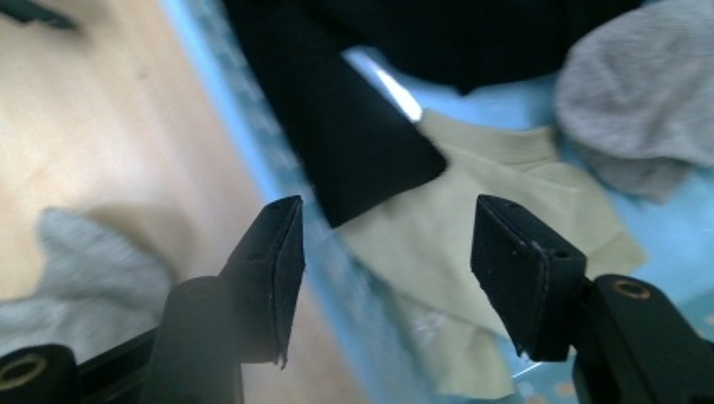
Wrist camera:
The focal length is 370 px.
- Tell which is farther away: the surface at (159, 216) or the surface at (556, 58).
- As for the surface at (159, 216) and the surface at (556, 58), the farther away is the surface at (159, 216).
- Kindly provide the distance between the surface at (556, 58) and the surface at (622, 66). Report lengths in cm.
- From the surface at (556, 58) to the surface at (622, 66) it is 2.6 centimeters.
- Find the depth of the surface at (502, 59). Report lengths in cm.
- The surface at (502, 59) is at a depth of 16.9 centimeters.
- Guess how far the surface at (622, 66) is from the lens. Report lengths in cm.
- The surface at (622, 66) is at a depth of 15.3 centimeters.
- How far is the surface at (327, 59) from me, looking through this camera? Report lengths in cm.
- The z-distance from the camera to the surface at (327, 59) is 17.1 centimeters.
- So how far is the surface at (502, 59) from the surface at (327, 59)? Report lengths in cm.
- In the real scene, the surface at (502, 59) and the surface at (327, 59) are separated by 8.1 centimeters, point to point.
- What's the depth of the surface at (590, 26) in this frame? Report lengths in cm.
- In this image, the depth of the surface at (590, 26) is roughly 16.2 centimeters.
